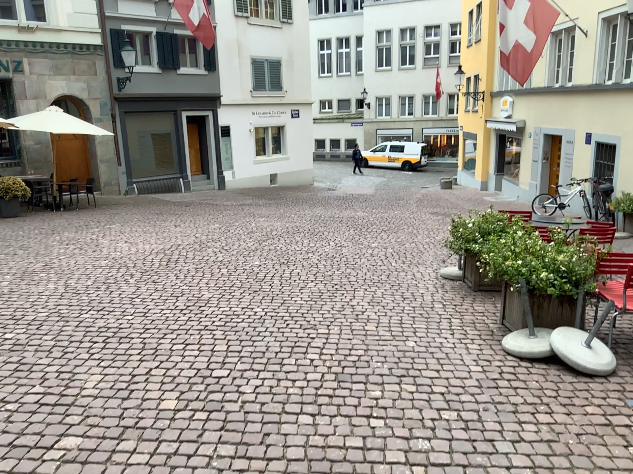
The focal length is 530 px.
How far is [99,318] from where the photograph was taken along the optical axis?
16.0 ft

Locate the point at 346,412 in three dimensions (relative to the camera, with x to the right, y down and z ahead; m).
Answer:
(0.21, 1.04, 3.12)

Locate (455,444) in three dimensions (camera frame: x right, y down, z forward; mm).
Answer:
(761, 1098, 2783)

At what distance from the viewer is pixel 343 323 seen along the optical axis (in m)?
4.82

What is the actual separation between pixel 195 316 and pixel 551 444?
3.21m

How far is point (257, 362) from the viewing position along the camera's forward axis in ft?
12.7

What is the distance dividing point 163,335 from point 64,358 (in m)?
0.78

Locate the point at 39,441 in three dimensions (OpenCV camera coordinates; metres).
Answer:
(-1.40, 1.06, 2.71)

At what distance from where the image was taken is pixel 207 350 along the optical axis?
4078 millimetres

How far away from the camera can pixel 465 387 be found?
3494mm

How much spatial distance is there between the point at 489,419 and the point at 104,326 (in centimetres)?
329

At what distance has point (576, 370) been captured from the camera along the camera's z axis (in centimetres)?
377

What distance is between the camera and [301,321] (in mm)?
4859

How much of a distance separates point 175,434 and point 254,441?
0.43 m

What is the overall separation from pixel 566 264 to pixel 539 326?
0.55 m

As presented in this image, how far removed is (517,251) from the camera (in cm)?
446

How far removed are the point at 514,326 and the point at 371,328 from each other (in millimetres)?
1200

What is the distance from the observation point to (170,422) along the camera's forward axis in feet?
9.68
